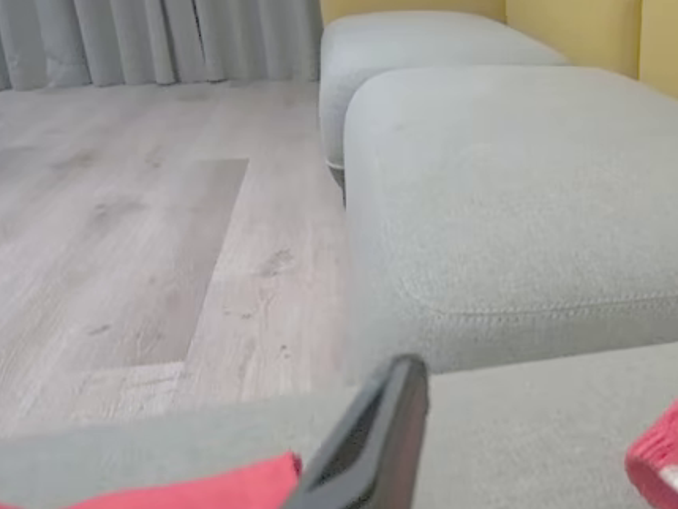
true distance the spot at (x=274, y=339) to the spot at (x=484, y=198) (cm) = 64
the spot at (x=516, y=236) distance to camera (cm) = 64
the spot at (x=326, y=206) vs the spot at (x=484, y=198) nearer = spot at (x=484, y=198)
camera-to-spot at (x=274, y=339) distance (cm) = 130
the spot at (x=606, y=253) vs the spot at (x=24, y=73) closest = spot at (x=606, y=253)
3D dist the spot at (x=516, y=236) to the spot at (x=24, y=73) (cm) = 330
